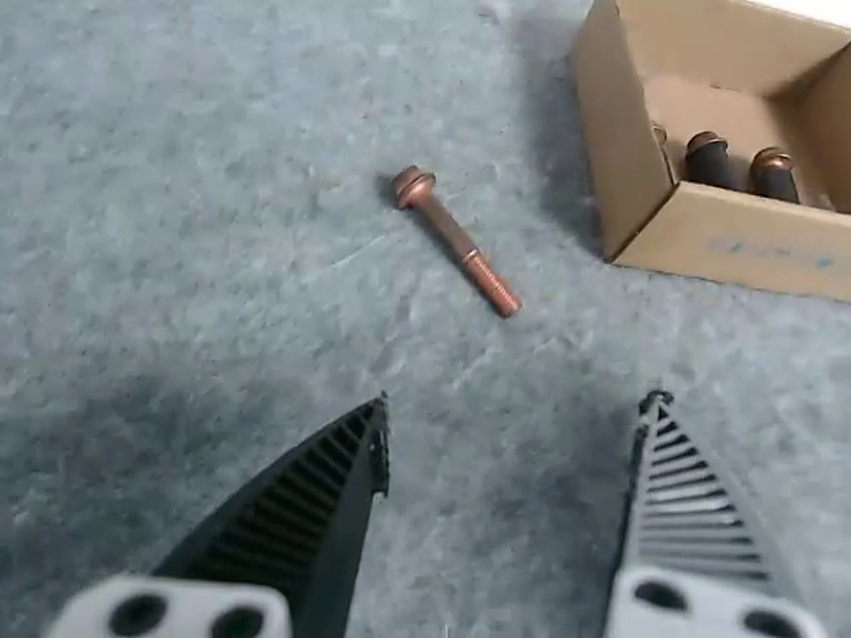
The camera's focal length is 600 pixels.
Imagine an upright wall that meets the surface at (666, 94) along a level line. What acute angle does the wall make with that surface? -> approximately 89°
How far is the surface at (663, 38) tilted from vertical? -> approximately 0°
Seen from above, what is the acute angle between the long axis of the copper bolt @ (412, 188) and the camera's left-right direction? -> approximately 46°
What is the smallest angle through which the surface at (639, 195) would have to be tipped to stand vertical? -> approximately 1°
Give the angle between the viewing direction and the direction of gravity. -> approximately 34°
